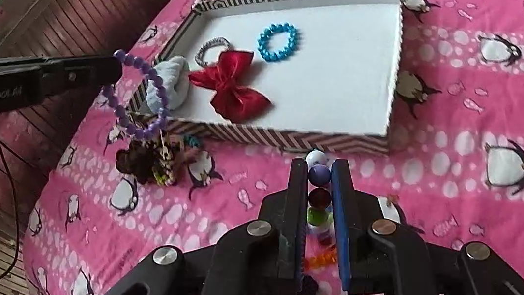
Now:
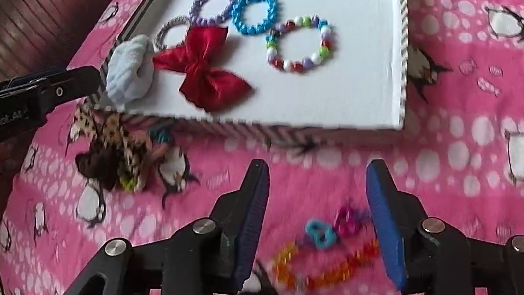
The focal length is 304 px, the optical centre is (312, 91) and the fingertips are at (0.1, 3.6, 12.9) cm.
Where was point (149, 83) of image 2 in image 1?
[184, 96]
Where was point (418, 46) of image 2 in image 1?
[413, 71]
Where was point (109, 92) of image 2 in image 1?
[149, 102]
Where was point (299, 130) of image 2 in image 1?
[304, 136]
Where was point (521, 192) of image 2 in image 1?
[496, 197]
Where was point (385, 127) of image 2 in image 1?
[372, 135]
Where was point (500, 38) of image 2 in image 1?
[488, 63]
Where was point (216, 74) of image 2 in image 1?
[242, 90]
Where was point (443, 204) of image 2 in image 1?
[423, 204]
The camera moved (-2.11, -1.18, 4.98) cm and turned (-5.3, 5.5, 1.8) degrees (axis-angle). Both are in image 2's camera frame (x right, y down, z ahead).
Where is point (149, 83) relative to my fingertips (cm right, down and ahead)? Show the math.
In image 1: (184, 96)
Lens distortion: too large to triangulate
Depth by eye ≈ 29.5 cm
Right of the camera ≈ -17.6 cm
Down from the camera ≈ -0.8 cm
From the fingertips = (right, down, depth) - fingertips = (-17.6, -0.8, 29.5) - (0.1, 3.6, 12.9) = (-17.7, -4.4, 16.6) cm
Would the fingertips close on that exact spot? no
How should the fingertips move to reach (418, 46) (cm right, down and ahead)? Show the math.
In image 1: (413, 71)
Lens distortion: small
Corrected for the turn = (413, 71) rotated by (5.3, -5.5, -1.8) degrees = (381, 41)
Parallax in x = 381 - 418 = -37 px
Pixels from centre = 381 - 312 = 69 px
Depth = (focal length · move right - pixels from centre · move ahead) / parallax = (304 · (-2.11) - 69 · 4.98) / (-37) = (-641.44 - 343.62) / (-37) = -985.06 / (-37) = 26.6 cm
Right of the camera ≈ 9.7 cm
Down from the camera ≈ -4.1 cm
From the fingertips = (right, down, depth) - fingertips = (9.7, -4.1, 26.6) - (0.1, 3.6, 12.9) = (9.6, -7.7, 13.7) cm
Would the fingertips close on that exact spot? no
